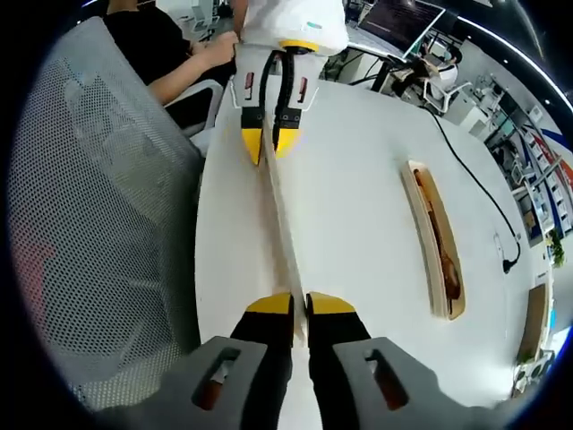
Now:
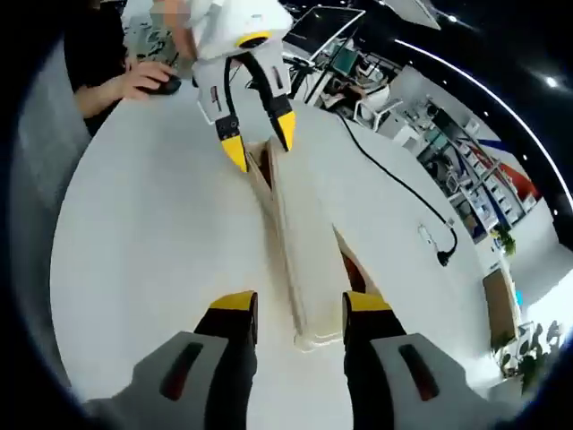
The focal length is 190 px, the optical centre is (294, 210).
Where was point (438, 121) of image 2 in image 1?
[504, 105]
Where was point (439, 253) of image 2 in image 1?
[504, 262]
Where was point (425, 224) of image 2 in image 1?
[499, 232]
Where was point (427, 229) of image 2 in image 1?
[499, 238]
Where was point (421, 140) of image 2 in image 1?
[489, 123]
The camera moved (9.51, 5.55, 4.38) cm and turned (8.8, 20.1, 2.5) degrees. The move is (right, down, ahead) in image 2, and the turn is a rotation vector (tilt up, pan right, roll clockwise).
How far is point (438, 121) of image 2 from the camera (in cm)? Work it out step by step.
In image 1: (504, 105)
Lens distortion: too large to triangulate
Estimated depth ~ 304.6 cm
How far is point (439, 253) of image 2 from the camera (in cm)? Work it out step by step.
In image 1: (504, 262)
Lens distortion: too large to triangulate
Estimated depth ~ 31.7 cm
